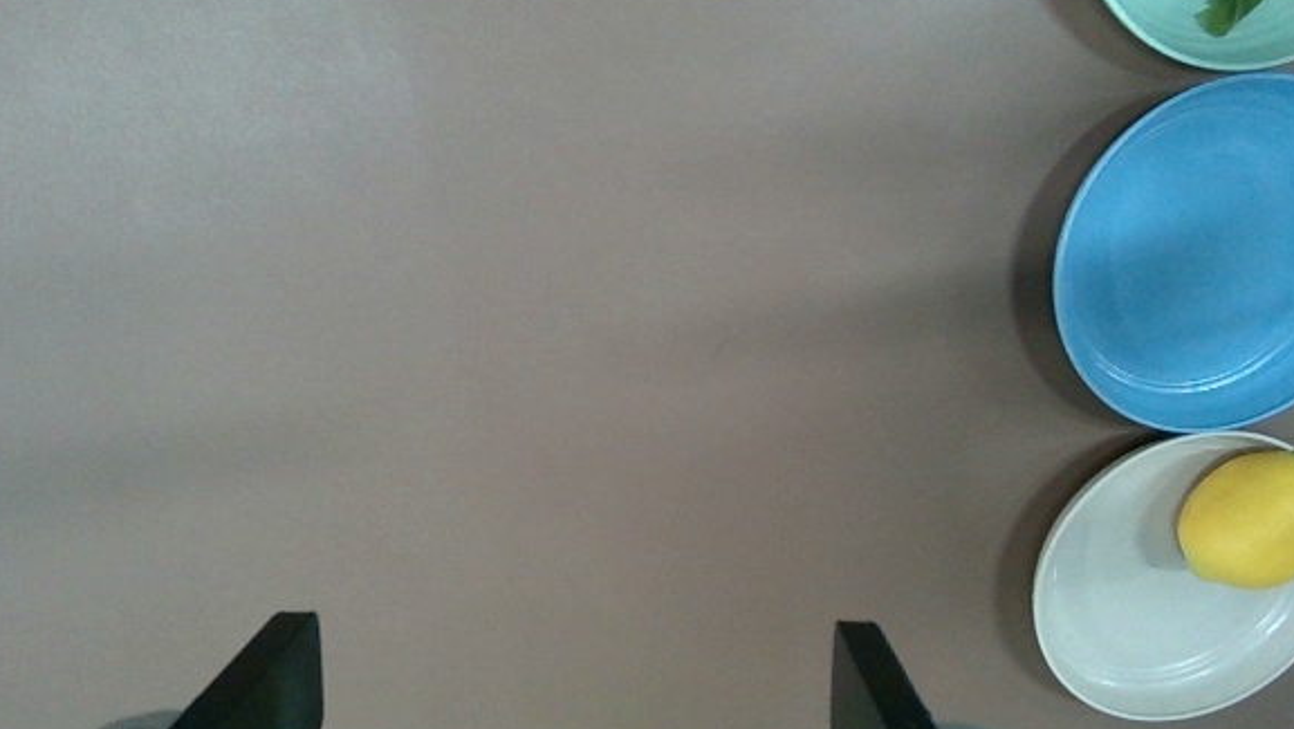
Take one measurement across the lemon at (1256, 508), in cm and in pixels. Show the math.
Real size: about 7.8 cm
Opposite edges: (1256, 449), (1256, 588)
Size in the image = 588 - 449 = 139 px
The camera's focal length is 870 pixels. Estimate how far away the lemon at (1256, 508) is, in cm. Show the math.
Distance = focal length * real size / size in the image = 870 * 7.8 / 139 = 48.8 cm
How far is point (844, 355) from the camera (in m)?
0.49
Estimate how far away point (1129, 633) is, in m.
0.54
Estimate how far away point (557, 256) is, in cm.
46.3
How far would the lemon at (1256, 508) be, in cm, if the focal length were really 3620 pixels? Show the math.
Distance = focal length * real size / size in the image = 3620 * 7.8 / 139 = 203.1 cm
